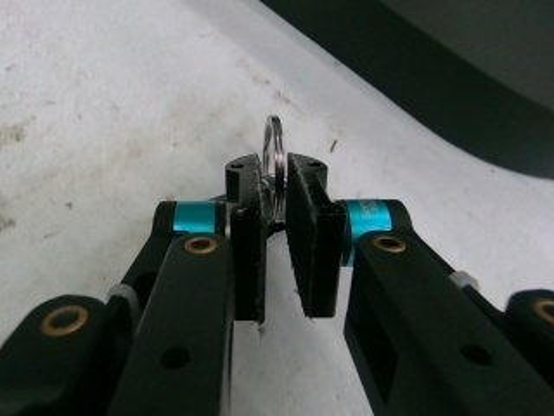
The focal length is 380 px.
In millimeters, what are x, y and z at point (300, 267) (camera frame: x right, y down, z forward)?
(5, 14, 90)

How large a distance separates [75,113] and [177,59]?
4.1 cm

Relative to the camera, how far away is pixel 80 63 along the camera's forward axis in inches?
5.04

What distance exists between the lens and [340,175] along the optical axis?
12.8 centimetres

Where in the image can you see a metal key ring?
(272, 160)

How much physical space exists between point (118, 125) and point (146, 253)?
6.3 cm

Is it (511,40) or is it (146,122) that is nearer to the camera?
(146,122)

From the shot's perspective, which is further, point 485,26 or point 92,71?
point 485,26

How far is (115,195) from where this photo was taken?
0.370 ft

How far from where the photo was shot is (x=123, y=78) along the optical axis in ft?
0.42

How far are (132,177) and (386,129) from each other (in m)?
0.09

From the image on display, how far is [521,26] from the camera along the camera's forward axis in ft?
0.54

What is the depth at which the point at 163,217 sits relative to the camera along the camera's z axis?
85mm

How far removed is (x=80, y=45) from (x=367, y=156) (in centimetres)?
11.1

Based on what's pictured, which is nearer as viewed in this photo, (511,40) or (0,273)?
(0,273)

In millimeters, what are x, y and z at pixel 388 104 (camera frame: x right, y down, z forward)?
(41, -38, 142)

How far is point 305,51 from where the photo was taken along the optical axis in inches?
5.72

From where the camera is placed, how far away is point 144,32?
0.451 ft
